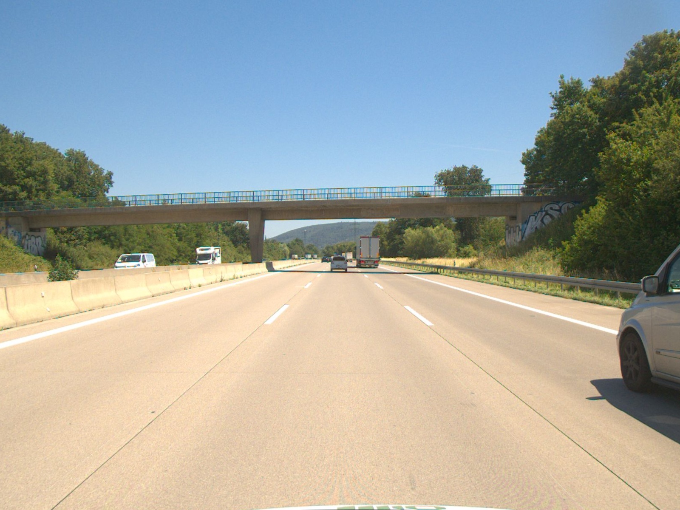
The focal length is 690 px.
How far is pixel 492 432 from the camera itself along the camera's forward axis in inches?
235

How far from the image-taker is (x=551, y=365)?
32.0ft

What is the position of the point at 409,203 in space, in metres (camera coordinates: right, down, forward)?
(6.43, -4.52, 63.03)

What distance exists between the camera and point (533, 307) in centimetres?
2089

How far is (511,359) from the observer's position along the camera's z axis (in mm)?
10276

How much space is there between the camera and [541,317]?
17.5 meters

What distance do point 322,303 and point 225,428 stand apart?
15882 mm

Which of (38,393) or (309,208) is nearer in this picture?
(38,393)

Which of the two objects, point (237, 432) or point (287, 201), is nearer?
point (237, 432)

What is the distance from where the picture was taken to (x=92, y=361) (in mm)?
9998

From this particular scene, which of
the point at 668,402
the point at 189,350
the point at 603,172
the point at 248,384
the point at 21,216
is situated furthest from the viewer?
the point at 21,216

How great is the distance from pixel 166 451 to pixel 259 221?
61.9m

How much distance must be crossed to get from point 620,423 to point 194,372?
527cm

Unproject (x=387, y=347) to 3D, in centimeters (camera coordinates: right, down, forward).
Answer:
(81, 150, 1160)

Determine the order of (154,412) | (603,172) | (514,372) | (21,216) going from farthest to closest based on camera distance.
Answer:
(21,216), (603,172), (514,372), (154,412)

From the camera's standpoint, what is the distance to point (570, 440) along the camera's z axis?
18.7 feet

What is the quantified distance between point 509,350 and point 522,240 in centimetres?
4929

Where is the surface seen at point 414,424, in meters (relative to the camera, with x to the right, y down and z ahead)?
(0.68, 1.47, 6.25)

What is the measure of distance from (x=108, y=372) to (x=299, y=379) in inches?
102

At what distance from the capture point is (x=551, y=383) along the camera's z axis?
27.3 feet

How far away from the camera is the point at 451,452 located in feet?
17.7

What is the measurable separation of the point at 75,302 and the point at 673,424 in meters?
15.5

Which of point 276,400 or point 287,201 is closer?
point 276,400
